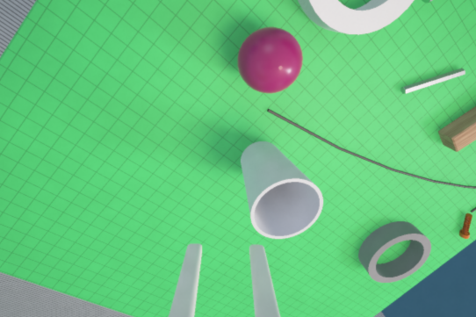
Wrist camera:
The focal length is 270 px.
With respect to the gripper tips, the lateral displacement of the ball located at column 270, row 60 is 33 millimeters right.
For the TCP to aim directly at the roll of tape located at column 400, row 262, the required in-plane correction is 271 millimeters right and 248 millimeters down.
The cup located at column 283, row 200 is positioned to the gripper's right.
The forward distance from the fingertips along the gripper's axis to the block located at column 474, row 123 is 205 millimeters.
Getting the fingertips onto the driver bit located at column 432, row 81 requires moving 227 millimeters right, 43 millimeters up and 203 millimeters forward.
For the fingers to line up with the block located at column 474, row 123, the hand should shift 290 millimeters right.
